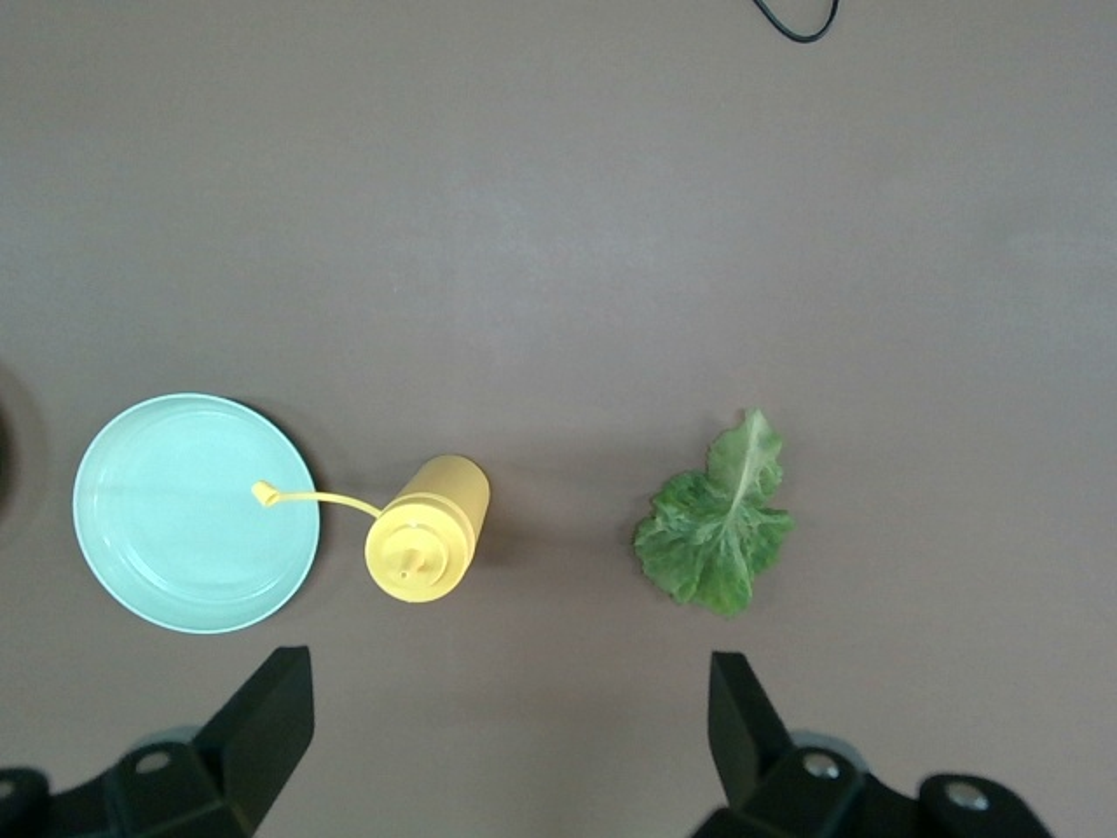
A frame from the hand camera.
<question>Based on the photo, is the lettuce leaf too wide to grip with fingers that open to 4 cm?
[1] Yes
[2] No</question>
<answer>[1] Yes</answer>
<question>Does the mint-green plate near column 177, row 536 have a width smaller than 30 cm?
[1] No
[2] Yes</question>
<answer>[2] Yes</answer>
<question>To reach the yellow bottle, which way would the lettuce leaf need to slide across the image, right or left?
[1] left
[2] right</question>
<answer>[1] left</answer>
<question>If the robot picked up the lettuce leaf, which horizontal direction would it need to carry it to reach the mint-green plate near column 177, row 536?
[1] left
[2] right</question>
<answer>[1] left</answer>
